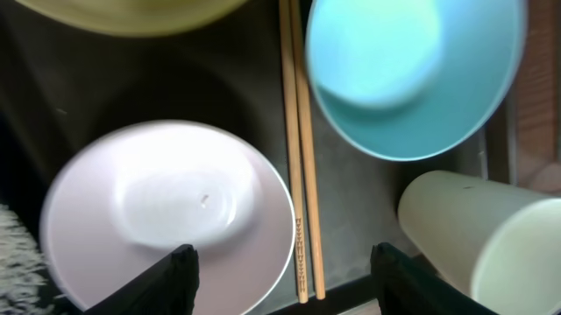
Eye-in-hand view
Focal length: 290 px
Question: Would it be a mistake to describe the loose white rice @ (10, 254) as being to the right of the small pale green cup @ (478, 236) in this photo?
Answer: Yes.

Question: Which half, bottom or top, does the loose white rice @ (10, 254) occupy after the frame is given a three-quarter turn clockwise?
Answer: Bottom.

